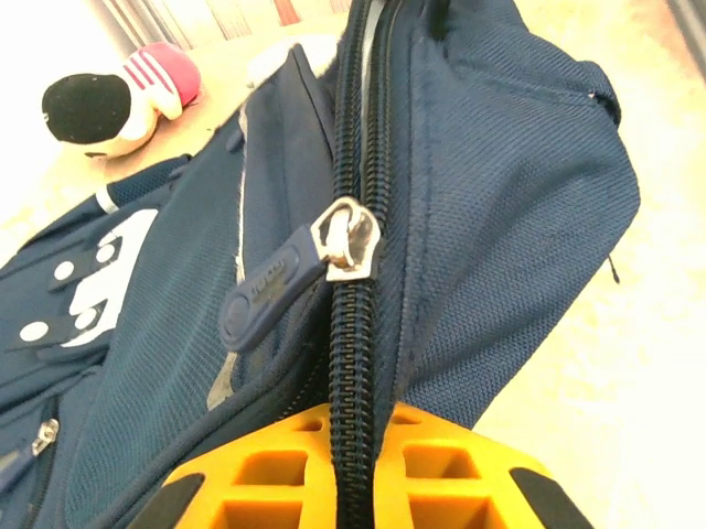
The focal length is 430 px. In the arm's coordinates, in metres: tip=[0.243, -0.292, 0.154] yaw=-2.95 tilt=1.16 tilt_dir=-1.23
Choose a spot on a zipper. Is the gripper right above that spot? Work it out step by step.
Zipper: at (355, 331)
Where the gripper would land: (358, 424)
Offset right in the picture ≈ 0.009 m
Offset up in the picture ≈ 0.006 m
Picture right, in the arm's axes = (cos(yaw), sin(yaw)) = (cos(-2.95), sin(-2.95)) = (-0.982, -0.190)
Picture up, in the arm's axes = (-sin(yaw), cos(yaw)) = (0.190, -0.982)
Move = offset right · picture right + offset up · picture up = 0.009 · (-0.982, -0.190) + 0.006 · (0.190, -0.982) = (-0.008, -0.008) m
New position = tip + move = (0.243, -0.292) + (-0.008, -0.008) = (0.235, -0.300) m
Distance to move = √((-0.008)² + (-0.008)²) = 0.011 m
Lined up (within 0.02 m)? 0.011 < 0.02, so yes
